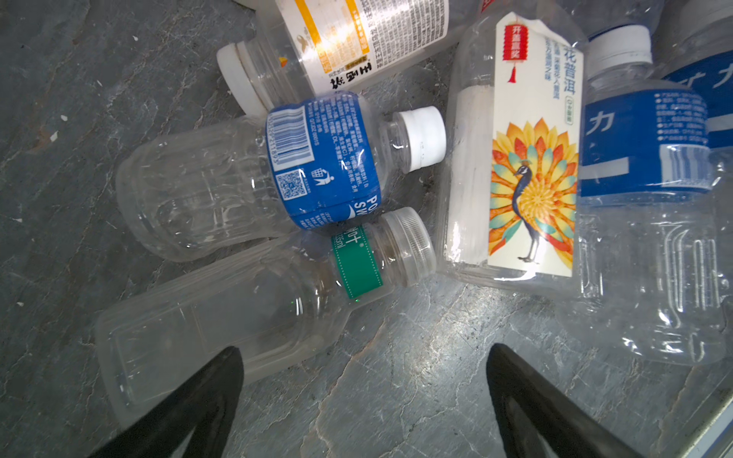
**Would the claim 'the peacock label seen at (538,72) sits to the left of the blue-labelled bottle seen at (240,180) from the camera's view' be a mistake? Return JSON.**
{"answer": "yes"}

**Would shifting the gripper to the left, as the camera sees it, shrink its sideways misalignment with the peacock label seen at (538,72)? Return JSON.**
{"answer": "no"}

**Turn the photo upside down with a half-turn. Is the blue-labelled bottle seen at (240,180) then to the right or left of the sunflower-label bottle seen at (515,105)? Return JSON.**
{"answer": "right"}

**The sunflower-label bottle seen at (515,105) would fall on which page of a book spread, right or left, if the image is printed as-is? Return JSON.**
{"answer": "right"}

